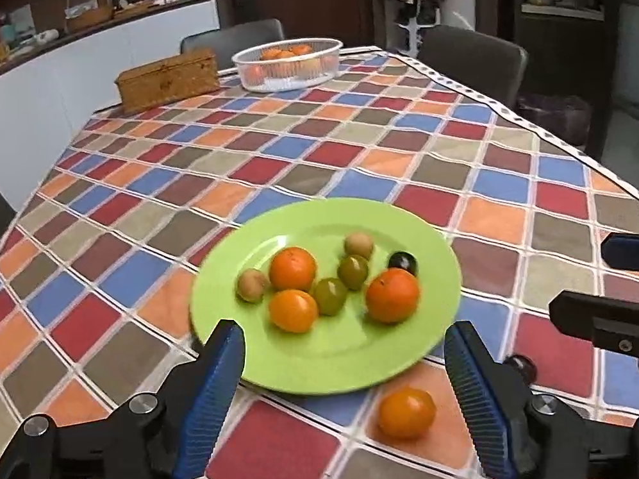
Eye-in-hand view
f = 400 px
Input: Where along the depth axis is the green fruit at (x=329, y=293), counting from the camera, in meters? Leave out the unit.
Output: 0.293
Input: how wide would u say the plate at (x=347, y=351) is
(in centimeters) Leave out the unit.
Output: 21.5
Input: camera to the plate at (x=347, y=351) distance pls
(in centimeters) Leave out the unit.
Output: 26.9
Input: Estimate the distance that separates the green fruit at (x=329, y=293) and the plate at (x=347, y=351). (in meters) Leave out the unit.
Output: 0.046
